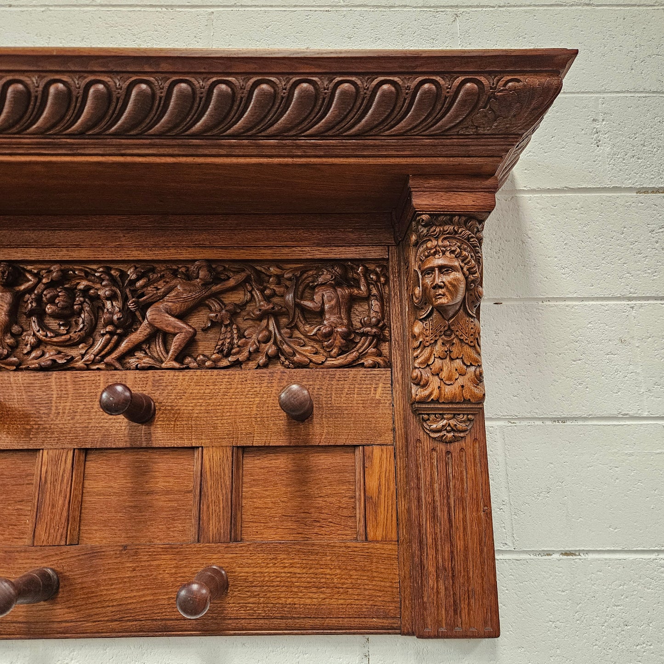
[request] width of the carved face mask at (442, 282)? [cm] Return JSON.
[reply] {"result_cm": 6.2}
[request] how long the white painted block at (334, 30) in real life
[cm] Return JSON.
[reply] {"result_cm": 41.1}
[request] Which lies at a shorter distance from the camera: the carved corbel at (443, 413) or the white painted block at (334, 30)? Return JSON.
[reply] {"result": "carved corbel"}
[request] Tell me how long the carved corbel at (443, 413) is, end to end. [cm] Return JSON.
[reply] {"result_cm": 65.3}
